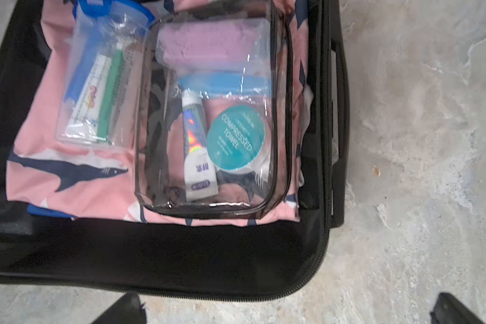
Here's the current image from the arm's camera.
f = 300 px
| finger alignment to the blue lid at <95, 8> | left 18 cm, up 6 cm |
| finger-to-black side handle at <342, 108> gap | 21 cm |
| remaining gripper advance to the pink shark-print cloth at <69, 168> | 21 cm |
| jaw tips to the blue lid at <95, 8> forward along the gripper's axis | 27 cm |
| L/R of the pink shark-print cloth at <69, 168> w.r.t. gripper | left |
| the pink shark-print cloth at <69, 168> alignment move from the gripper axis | left 22 cm, down 8 cm |
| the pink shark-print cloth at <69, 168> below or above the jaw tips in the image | above |
